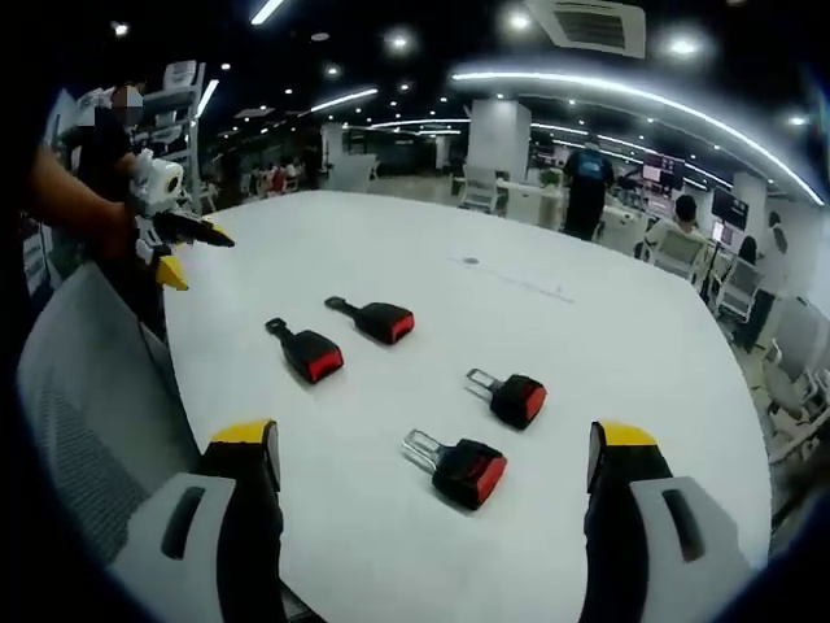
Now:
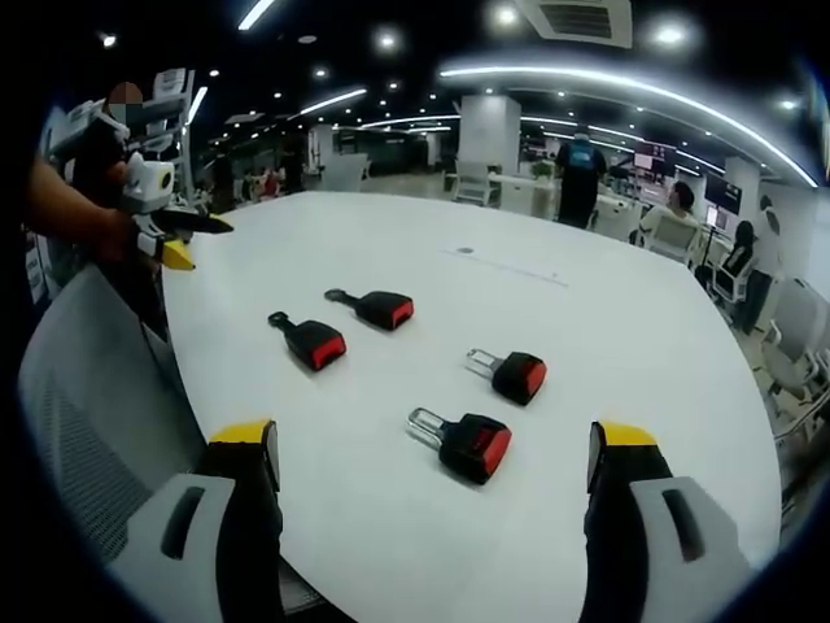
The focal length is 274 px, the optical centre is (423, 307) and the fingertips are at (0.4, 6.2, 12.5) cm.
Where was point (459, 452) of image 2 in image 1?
[454, 478]
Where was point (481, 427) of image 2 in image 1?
[477, 454]
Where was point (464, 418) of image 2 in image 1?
[460, 443]
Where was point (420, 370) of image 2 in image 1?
[418, 388]
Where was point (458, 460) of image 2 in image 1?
[451, 486]
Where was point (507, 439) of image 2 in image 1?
[502, 467]
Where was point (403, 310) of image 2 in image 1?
[404, 324]
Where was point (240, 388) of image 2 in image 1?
[236, 397]
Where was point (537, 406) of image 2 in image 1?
[535, 430]
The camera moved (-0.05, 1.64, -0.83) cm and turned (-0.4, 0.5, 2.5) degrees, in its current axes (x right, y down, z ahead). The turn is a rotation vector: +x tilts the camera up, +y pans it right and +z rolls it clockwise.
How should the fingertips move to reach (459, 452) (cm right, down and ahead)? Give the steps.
Same point in image 1: (454, 478)
Lens distortion: too large to triangulate
Depth by eye: about 18.4 cm
Right of the camera: about 2.8 cm
Down from the camera: about 10.9 cm
From the fingertips = (right, down, depth) - fingertips = (2.8, 10.9, 18.4) - (0.4, 6.2, 12.5) = (2.4, 4.7, 5.9) cm
Is that point where the fingertips would close? no
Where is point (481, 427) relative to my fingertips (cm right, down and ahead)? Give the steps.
Same point in image 1: (477, 454)
Lens distortion: too large to triangulate
Depth by eye: about 19.9 cm
Right of the camera: about 4.6 cm
Down from the camera: about 9.6 cm
From the fingertips = (right, down, depth) - fingertips = (4.6, 9.6, 19.9) - (0.4, 6.2, 12.5) = (4.2, 3.4, 7.4) cm
Is that point where the fingertips would close? no
